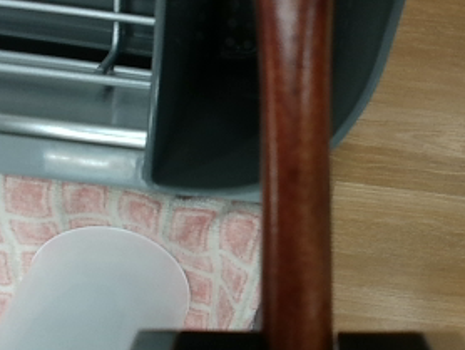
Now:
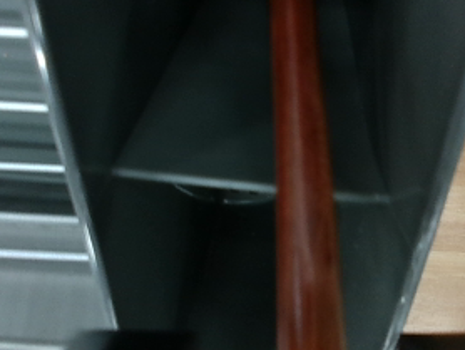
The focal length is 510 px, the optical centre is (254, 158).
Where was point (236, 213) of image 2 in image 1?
[229, 67]
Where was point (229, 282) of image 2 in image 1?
[227, 99]
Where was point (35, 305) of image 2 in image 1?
[24, 101]
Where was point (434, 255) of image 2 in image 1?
[403, 195]
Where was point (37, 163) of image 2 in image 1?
[33, 6]
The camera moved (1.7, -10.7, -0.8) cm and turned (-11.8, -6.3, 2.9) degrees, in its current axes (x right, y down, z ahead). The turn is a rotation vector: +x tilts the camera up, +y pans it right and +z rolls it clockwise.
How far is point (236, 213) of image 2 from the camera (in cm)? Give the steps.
Match in image 1: (229, 67)
Lens distortion: small
Without the rotation = (229, 67) rotated by (11.8, 6.3, -2.9) degrees = (278, -47)
Disparity in y = -47 − 213 = -260 px
Pixels from centre = -47 − 158 = -205 px
Depth = (focal length × move down − pixels from centre × move ahead) ÷ disparity = (510 × (-10.7) − (-205) × (-0.8)) ÷ (-260) = (-5457 − 164) ÷ (-260) = -5621 ÷ (-260) = 21.6 cm
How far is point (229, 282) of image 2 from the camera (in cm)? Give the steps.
Match in image 1: (227, 99)
Lens distortion: small
Without the rotation = (227, 99) rotated by (11.8, 6.3, -2.9) degrees = (278, -12)
Disparity in y = -12 − 282 = -294 px
Pixels from centre = -12 − 158 = -170 px
Depth = (focal length × move down − pixels from centre × move ahead) ÷ disparity = (510 × (-10.7) − (-170) × (-0.8)) ÷ (-294) = (-5457 − 136) ÷ (-294) = -5593 ÷ (-294) = 19.0 cm
